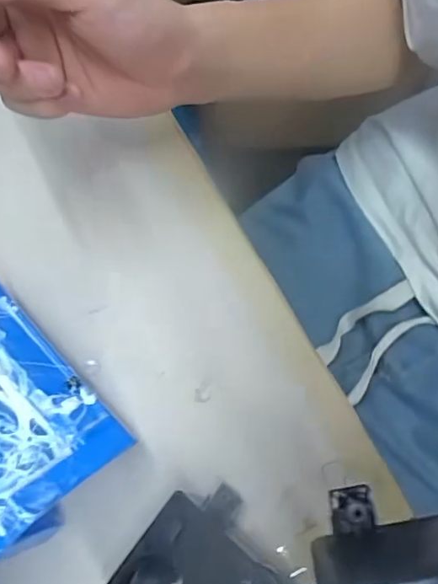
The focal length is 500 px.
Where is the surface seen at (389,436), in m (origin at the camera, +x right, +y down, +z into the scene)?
(0.149, 0.124, 0.438)

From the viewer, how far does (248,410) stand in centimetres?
28.2

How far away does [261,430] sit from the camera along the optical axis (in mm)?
278

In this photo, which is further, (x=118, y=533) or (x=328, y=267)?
(x=328, y=267)

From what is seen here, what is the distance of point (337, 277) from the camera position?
0.463 meters

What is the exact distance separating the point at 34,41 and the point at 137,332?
0.531 feet

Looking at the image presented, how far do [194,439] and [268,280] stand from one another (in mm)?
99

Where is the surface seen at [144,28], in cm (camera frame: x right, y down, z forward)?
(-3.5, -12.4, 22.9)

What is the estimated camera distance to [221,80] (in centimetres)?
28.5

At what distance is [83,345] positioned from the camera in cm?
29.9

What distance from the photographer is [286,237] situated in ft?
1.549

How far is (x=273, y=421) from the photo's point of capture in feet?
0.916

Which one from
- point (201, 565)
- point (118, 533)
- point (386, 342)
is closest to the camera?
point (201, 565)

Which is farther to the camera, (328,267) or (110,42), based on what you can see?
(328,267)

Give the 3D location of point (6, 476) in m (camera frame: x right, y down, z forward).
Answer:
(-0.110, 0.095, 0.277)

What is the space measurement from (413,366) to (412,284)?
7.3 cm

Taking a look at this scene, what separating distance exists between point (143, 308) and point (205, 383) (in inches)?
2.23

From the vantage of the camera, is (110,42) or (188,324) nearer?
(110,42)

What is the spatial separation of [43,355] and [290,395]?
13.2 centimetres

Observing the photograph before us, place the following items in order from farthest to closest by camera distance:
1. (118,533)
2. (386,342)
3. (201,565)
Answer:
(386,342) → (118,533) → (201,565)

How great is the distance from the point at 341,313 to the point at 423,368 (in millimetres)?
85

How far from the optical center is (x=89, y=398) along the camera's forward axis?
0.841ft

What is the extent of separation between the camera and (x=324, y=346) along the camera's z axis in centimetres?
46.3
